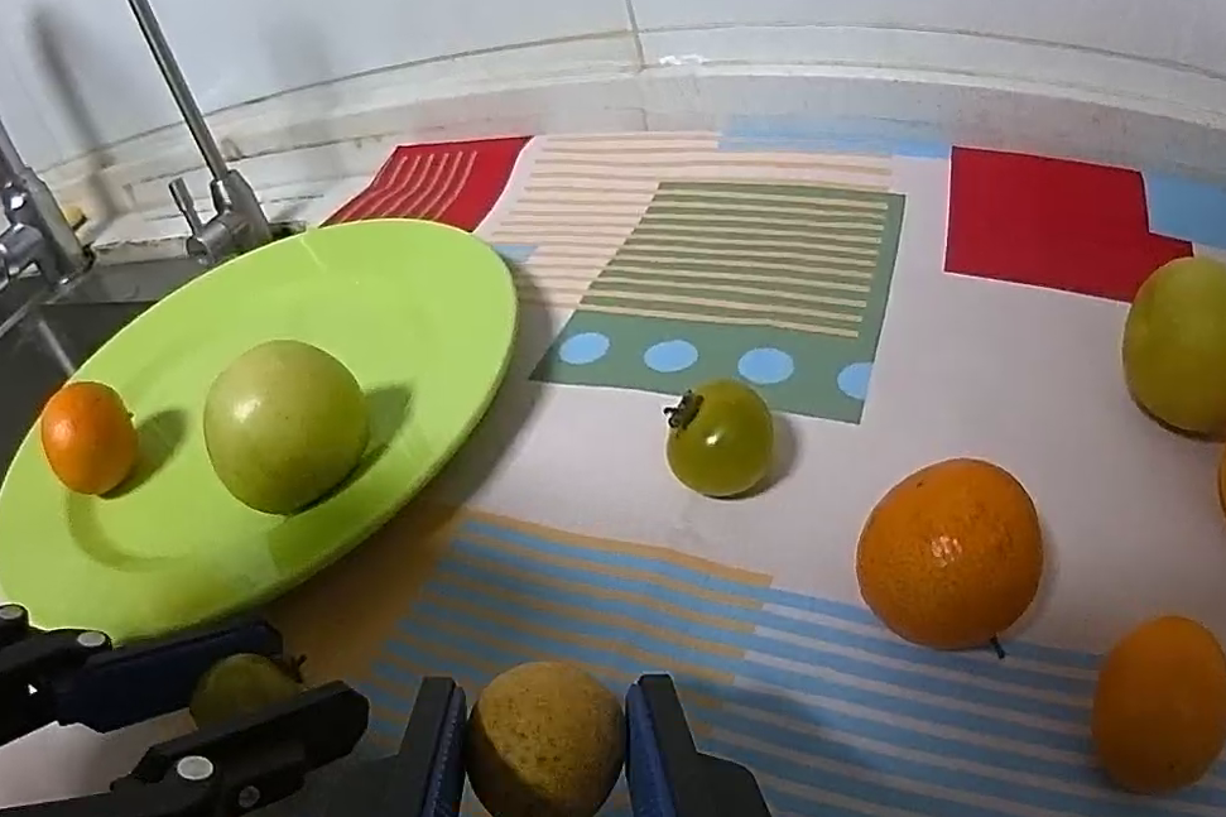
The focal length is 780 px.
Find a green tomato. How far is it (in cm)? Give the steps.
Location: (719, 440)
Opposite edges: (720, 379), (720, 499)
Size in pixels = 499 - 379 = 120 px
True size ≈ 3.0 cm
Depth = focal length × true size / size in pixels = 780 × 3.0 / 120 = 19.5 cm
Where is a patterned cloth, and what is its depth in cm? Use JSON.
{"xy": [785, 251], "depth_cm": 27.1}
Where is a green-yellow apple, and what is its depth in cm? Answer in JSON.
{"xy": [1201, 342], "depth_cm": 14.5}
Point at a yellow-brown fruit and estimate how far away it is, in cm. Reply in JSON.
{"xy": [546, 749], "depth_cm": 11.0}
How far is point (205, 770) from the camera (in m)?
0.124
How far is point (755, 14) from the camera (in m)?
0.298
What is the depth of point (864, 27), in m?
0.278
